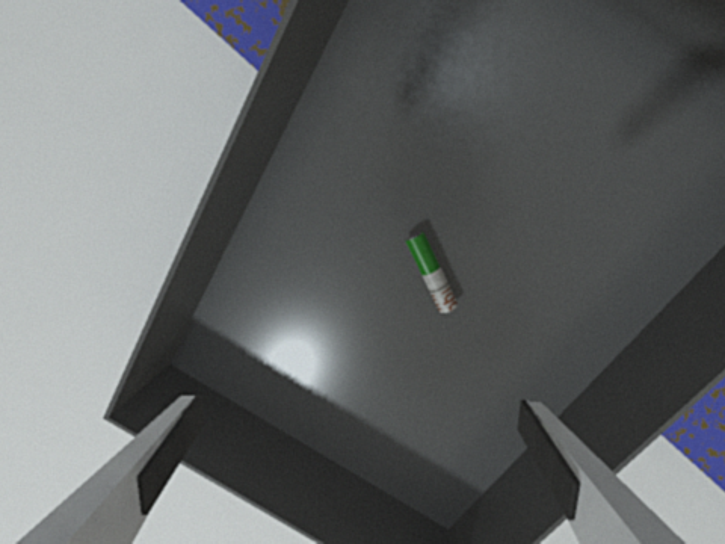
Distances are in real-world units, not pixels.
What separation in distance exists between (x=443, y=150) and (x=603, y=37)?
82mm

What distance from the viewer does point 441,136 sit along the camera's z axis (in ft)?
0.690

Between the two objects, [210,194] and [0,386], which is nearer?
[210,194]

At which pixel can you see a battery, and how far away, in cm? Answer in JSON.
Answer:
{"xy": [431, 272], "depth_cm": 22.2}

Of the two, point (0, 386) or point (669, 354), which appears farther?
point (0, 386)

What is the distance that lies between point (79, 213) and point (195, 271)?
0.326ft

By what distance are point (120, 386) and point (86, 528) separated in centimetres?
15.8

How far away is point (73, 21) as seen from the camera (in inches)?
8.92

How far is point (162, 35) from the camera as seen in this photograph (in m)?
0.222

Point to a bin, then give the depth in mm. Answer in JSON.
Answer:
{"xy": [547, 230], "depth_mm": 216}

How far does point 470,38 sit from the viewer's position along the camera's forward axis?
195mm

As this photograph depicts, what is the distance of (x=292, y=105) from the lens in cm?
21.0

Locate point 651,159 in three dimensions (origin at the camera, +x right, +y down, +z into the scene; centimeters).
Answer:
(13.4, -5.2, 19.8)

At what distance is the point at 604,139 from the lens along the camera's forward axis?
19.9 cm

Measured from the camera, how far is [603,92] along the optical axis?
193mm

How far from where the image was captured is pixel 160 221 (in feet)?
0.835

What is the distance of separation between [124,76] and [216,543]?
325mm

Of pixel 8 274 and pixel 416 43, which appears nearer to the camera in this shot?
pixel 416 43

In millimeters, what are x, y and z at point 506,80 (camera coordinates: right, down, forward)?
(66, -88, 198)
